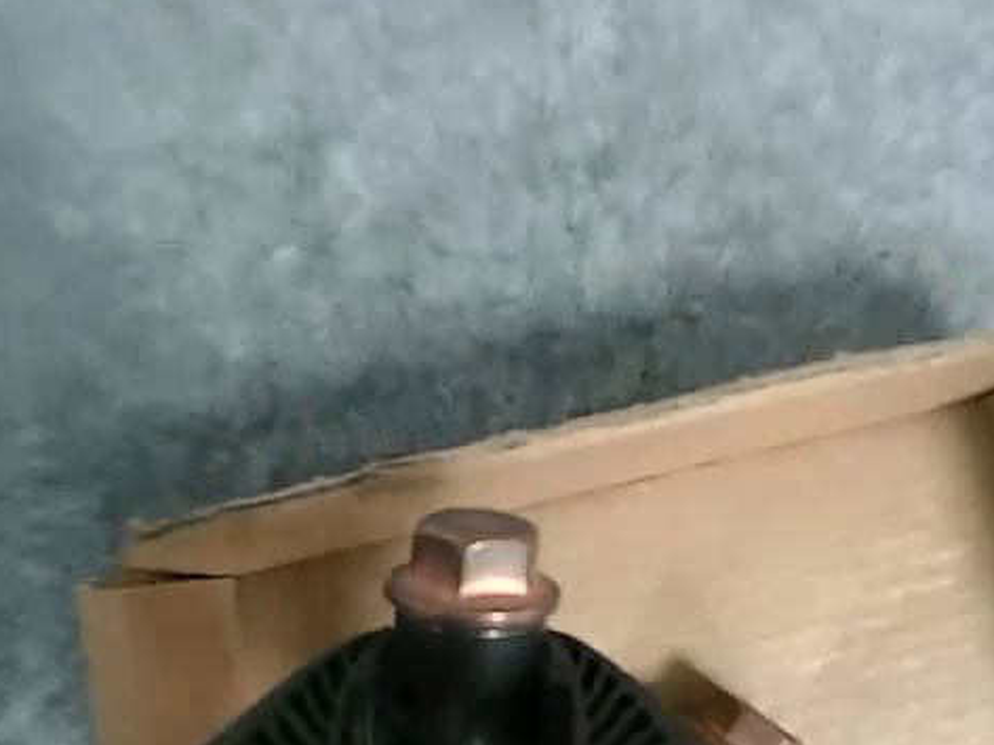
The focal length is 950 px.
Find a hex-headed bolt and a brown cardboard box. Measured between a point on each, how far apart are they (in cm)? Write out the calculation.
Hex-headed bolt: at (472, 573), depth ≈ 10.9 cm
Brown cardboard box: at (906, 544), depth ≈ 17.5 cm
Offset across the image ≈ 7.6 cm
Depth offset = 17.5 - 10.9 = 6.6 cm
Total distance = √(offset across the image² + depth offset²) = √(7.6² + 6.6²) = 10.1 cm
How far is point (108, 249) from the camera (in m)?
0.177
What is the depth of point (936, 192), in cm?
18.7
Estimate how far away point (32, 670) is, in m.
0.165
